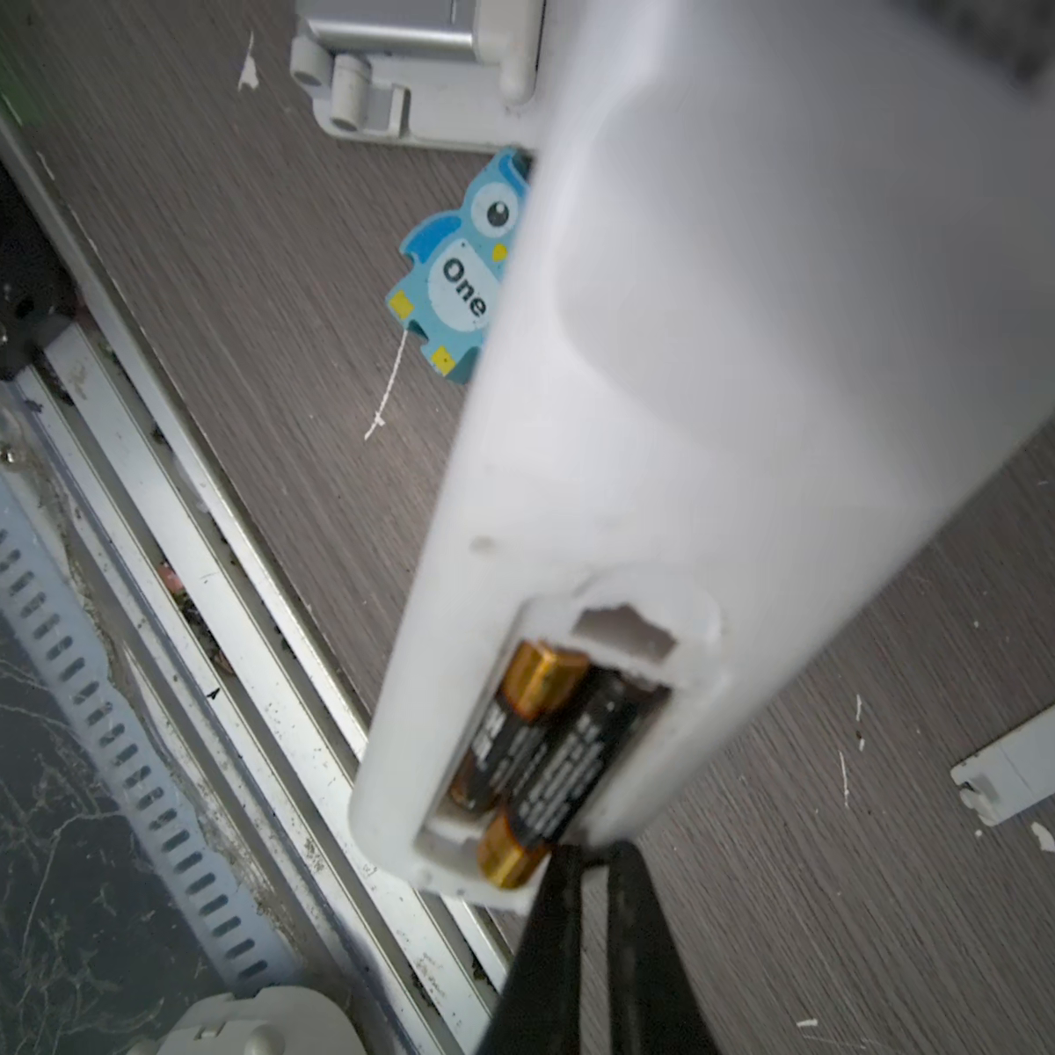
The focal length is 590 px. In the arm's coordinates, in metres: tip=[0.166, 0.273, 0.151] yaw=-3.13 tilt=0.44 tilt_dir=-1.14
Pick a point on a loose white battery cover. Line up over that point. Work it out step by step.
Loose white battery cover: at (1048, 754)
Spot straight below the gripper: (659, 645)
Offset right in the picture ≈ 0.141 m
Offset up in the picture ≈ -0.033 m
Picture right, in the arm's axes = (cos(yaw), sin(yaw)) = (cos(-3.13), sin(-3.13)) = (-1.000, -0.012)
Picture up, in the arm's axes = (-sin(yaw), cos(yaw)) = (0.012, -1.000)
Move = offset right · picture right + offset up · picture up = 0.141 · (-1.000, -0.012) + (-0.033) · (0.012, -1.000) = (-0.141, 0.031) m
Goal = tip + move = (0.166, 0.273) + (-0.141, 0.031) = (0.025, 0.304) m
Distance to move = √((-0.141)² + 0.031²) = 0.144 m
Lined up before moving (within 0.02 m)? 0.144 ≥ 0.02, so no
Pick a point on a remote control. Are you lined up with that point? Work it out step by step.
Remote control: at (705, 366)
Spot straight below the gripper: (659, 645)
Offset right in the picture ≈ 0.018 m
Offset up in the picture ≈ 0.066 m
Picture right, in the arm's axes = (cos(yaw), sin(yaw)) = (cos(-3.13), sin(-3.13)) = (-1.000, -0.012)
Picture up, in the arm's axes = (-sin(yaw), cos(yaw)) = (0.012, -1.000)
Move = offset right · picture right + offset up · picture up = 0.018 · (-1.000, -0.012) + 0.066 · (0.012, -1.000) = (-0.017, -0.066) m
Goal = tip + move = (0.166, 0.273) + (-0.017, -0.066) = (0.149, 0.207) m
Distance to move = √((-0.017)² + (-0.066)²) = 0.068 m
Lined up (within 0.02 m)? 0.068 ≥ 0.02, so no
